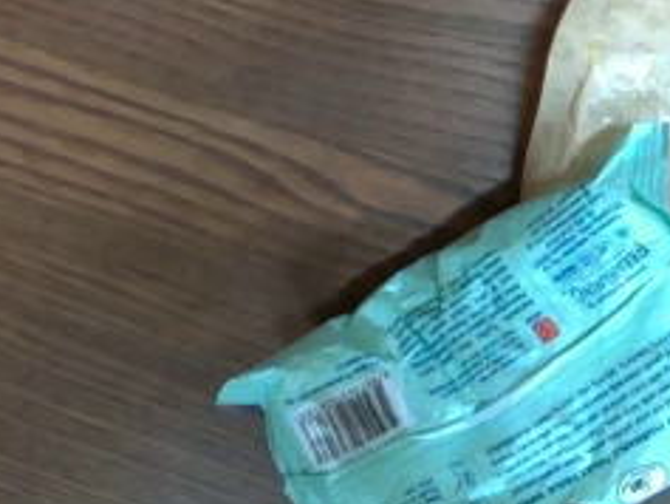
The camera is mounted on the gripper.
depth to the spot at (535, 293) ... 8.4 inches
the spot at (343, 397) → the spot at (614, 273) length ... 2.8 inches
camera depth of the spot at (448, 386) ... 8.8 inches
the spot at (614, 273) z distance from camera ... 8.1 inches
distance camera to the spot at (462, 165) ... 10.0 inches
